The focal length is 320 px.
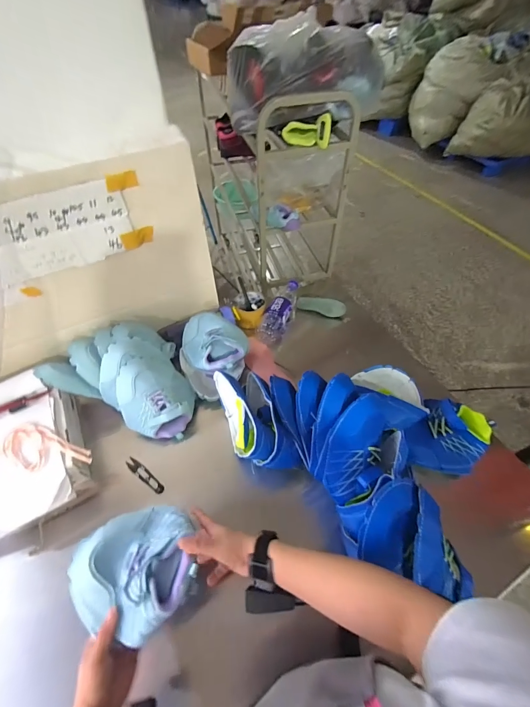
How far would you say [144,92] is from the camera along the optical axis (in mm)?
499

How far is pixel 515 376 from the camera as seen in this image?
1.71 m

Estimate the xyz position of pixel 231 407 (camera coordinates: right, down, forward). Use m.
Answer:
(-0.076, 0.121, 0.705)

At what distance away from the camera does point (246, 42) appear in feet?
2.45

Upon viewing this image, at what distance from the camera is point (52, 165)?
50.3 cm

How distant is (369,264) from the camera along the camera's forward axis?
2.34 meters

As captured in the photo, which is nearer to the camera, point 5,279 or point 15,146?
point 15,146

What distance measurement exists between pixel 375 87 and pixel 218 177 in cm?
128.0

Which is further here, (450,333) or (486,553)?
(450,333)

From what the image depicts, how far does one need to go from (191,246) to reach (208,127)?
1.52 meters

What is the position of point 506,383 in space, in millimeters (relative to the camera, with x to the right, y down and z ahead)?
(1320, 164, 1729)

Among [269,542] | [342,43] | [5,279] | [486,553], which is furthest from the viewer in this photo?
[486,553]

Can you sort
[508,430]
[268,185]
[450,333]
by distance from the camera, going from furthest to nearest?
[450,333] → [508,430] → [268,185]

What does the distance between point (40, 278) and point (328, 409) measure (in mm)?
590

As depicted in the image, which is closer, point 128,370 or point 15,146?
point 15,146

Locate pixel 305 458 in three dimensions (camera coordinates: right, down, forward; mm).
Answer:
(72, 187, 562)

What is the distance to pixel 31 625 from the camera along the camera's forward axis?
3.065 ft

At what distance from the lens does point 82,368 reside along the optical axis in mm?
658

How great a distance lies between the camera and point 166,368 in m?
0.70

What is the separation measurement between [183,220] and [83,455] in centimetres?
49.5

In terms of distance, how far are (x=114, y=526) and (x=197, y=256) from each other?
1.820ft

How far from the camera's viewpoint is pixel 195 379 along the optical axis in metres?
0.75

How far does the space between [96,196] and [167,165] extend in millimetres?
133
